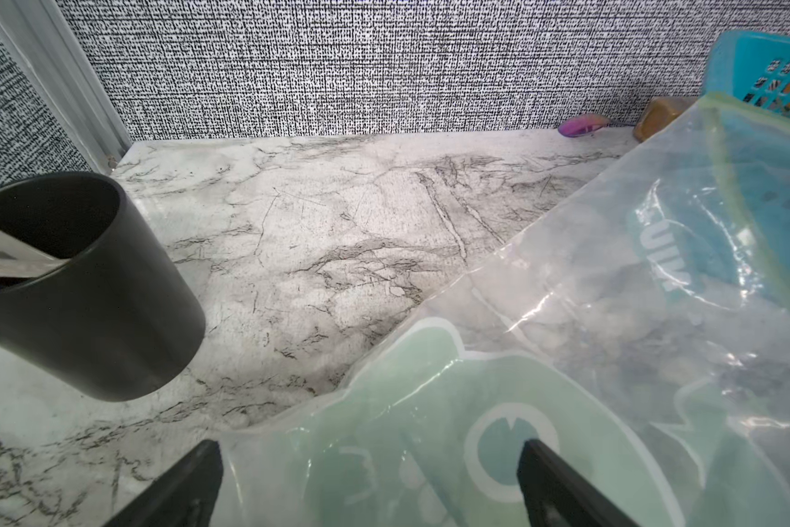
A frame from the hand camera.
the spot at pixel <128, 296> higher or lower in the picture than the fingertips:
higher
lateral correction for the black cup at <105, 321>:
left
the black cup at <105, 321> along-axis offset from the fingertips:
0.06 m
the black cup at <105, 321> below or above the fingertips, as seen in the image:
above
